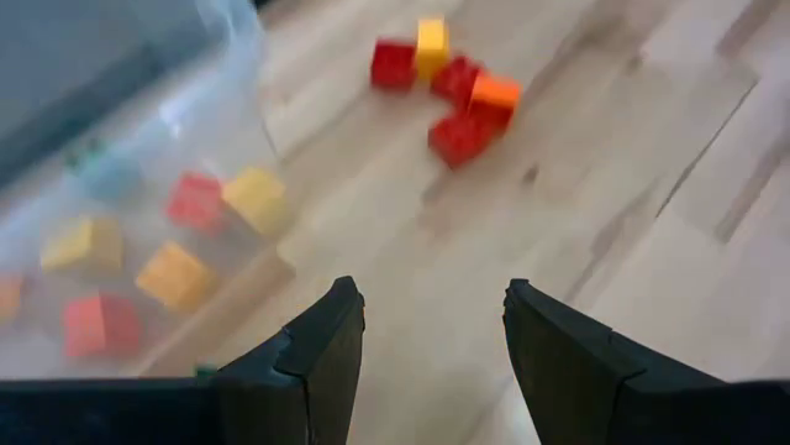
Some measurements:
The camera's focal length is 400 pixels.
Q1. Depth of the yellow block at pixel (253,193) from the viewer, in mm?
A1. I'd say 250 millimeters.

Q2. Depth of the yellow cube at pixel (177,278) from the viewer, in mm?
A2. I'd say 241 millimeters.

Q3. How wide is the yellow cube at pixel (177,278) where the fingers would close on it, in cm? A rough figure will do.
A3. My estimate is 4 centimeters.

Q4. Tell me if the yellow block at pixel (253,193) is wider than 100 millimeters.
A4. nope

